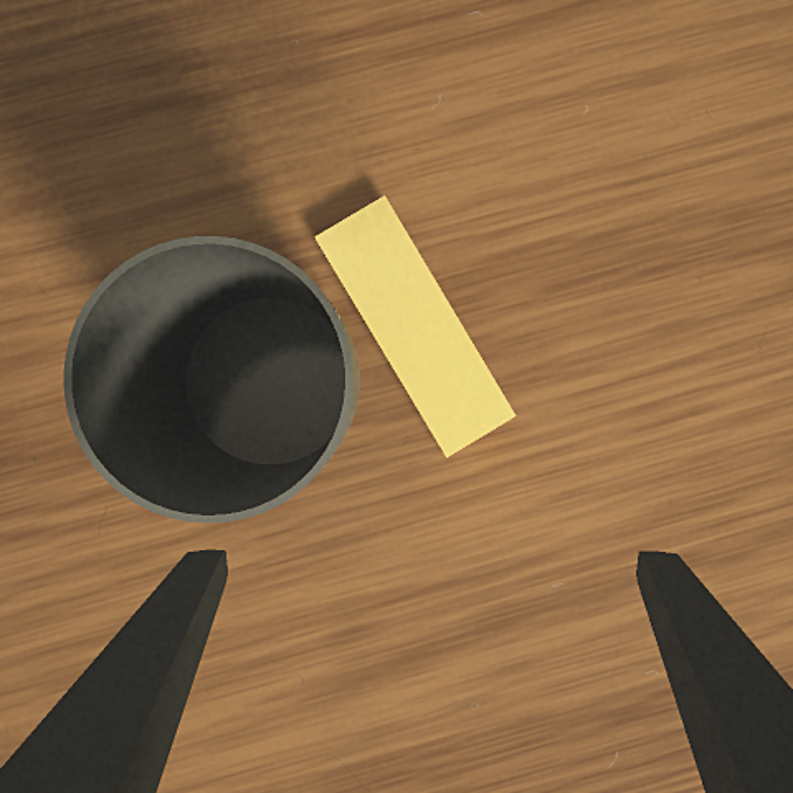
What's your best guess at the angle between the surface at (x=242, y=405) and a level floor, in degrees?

0

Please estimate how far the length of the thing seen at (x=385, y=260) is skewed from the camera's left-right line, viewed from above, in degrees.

59

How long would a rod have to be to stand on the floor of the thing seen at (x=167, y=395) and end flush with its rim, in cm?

8.2

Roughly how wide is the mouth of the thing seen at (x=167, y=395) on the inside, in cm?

5.4

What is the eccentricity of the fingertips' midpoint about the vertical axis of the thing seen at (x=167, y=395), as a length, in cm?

5.3

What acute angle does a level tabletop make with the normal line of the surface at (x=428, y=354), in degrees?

90

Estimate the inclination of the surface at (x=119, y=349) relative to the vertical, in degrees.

1

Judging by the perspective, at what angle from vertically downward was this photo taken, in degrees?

1

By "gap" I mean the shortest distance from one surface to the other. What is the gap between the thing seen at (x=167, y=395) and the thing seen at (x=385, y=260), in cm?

0.7

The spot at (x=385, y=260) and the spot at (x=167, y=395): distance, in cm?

7.2

